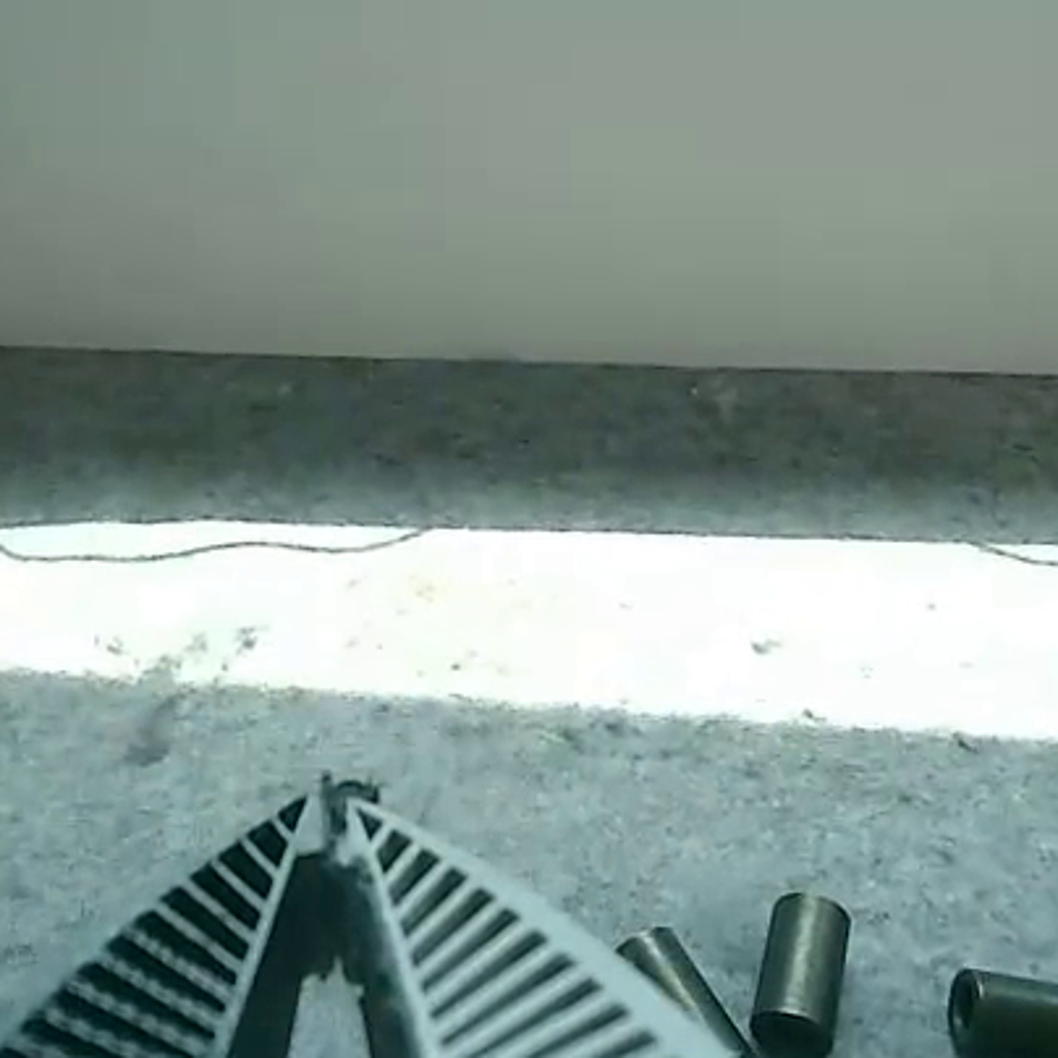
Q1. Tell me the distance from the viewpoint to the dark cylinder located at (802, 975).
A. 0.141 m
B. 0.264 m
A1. B

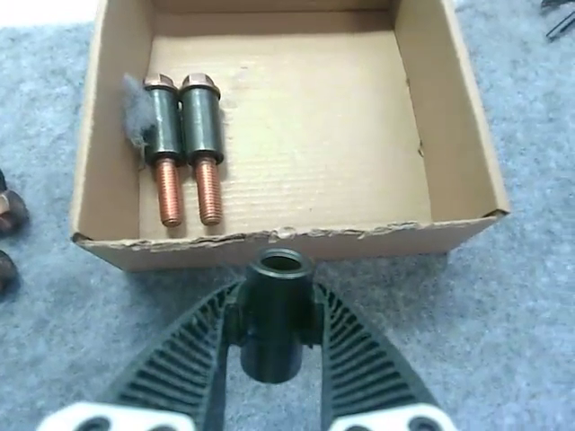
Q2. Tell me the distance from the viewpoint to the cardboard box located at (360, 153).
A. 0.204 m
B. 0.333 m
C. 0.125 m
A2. A

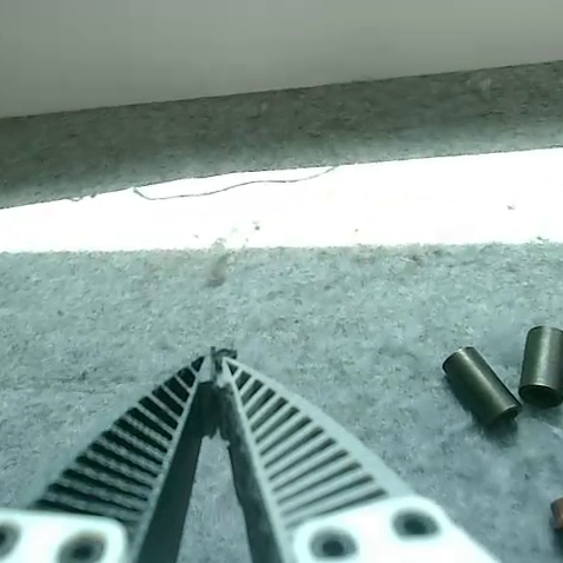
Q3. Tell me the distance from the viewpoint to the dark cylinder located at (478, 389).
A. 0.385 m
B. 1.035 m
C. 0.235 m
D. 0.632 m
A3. C

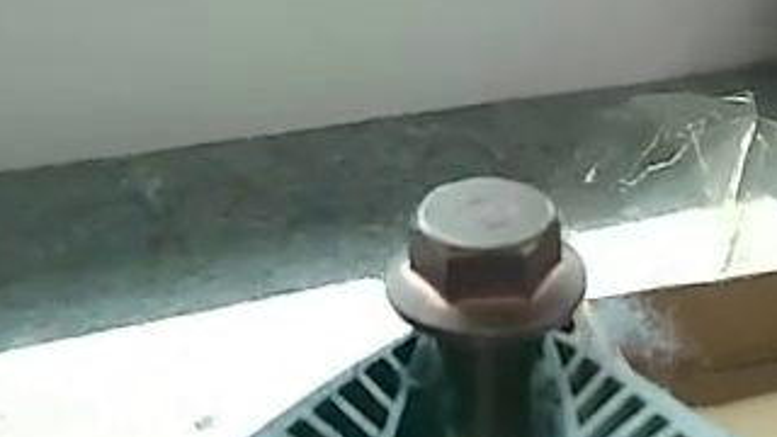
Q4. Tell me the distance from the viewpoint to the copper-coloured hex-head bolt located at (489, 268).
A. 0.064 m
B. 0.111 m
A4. B

